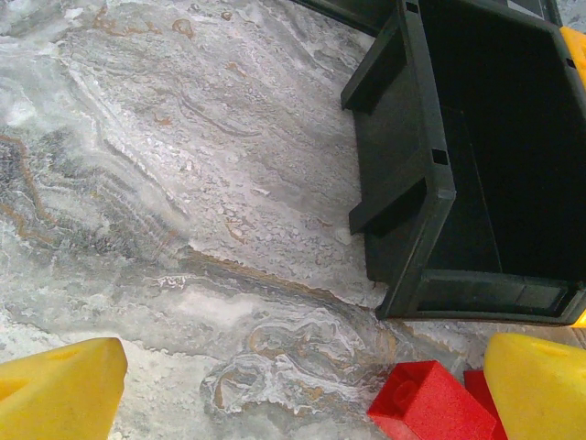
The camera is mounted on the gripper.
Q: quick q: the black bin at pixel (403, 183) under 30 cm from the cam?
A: Yes.
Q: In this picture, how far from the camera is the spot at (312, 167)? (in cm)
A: Around 22.1 cm.
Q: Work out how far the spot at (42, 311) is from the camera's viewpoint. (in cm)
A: Around 14.7 cm.
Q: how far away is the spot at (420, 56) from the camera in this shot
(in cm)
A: Around 16.8 cm.
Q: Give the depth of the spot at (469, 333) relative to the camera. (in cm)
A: Around 21.1 cm.
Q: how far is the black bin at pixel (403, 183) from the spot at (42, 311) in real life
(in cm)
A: Around 16.2 cm.
